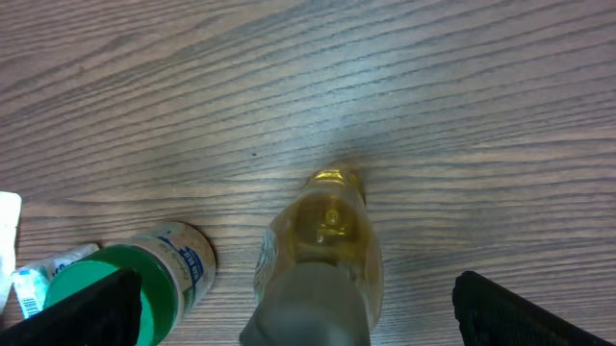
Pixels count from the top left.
Which way is the green lid at 116,258 from the fingertips, left or right, and how far (cm)? A rough figure will do.
10 left

Which way is the bottle at 167,254 from the fingertips, left or right, and how far (cm)? A rough figure will do.
9 left

What's the camera's distance to the bottle at 167,254 (cm)? A rough figure will do. Number only.
19

Along the tool's pointing axis, how far past the tip is the green lid at 116,258 (cm)? A rough figure will do. Number only.
6

